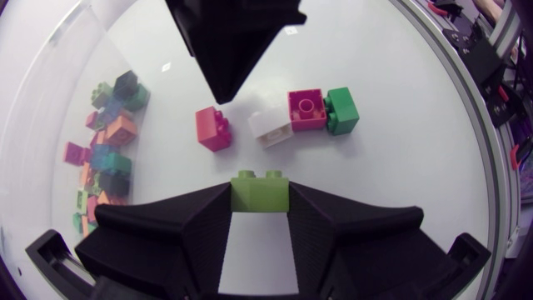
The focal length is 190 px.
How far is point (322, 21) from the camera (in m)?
0.228
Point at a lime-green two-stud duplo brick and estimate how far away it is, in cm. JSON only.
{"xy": [260, 191], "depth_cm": 9.7}
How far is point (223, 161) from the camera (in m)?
0.182
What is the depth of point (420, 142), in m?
0.143
